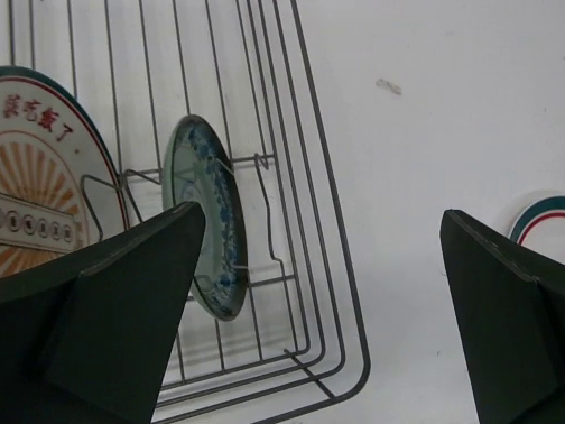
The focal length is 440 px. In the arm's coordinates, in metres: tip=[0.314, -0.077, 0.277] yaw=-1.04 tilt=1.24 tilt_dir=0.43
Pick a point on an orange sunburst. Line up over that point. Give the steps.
Orange sunburst: pixel (35, 184)
Spot straight below the gripper: (250, 281)
Offset right in the picture ≈ -0.147 m
Offset up in the picture ≈ 0.046 m
Picture right, in the arm's axes = (cos(yaw), sin(yaw)) = (cos(-1.04), sin(-1.04)) = (0.506, -0.862)
Picture up, in the arm's axes = (-sin(yaw), cos(yaw)) = (0.862, 0.506)
Move = offset right × picture right + offset up × picture up = -0.147 × (0.506, -0.862) + 0.046 × (0.862, 0.506) = (-0.035, 0.150) m
Target = tip + move = (0.314, -0.077) + (-0.035, 0.150) = (0.279, 0.073) m
Length of the move = √((-0.035)² + 0.150²) = 0.154 m
Already lined up (within 0.02 m)? 0.154 ≥ 0.02, so no
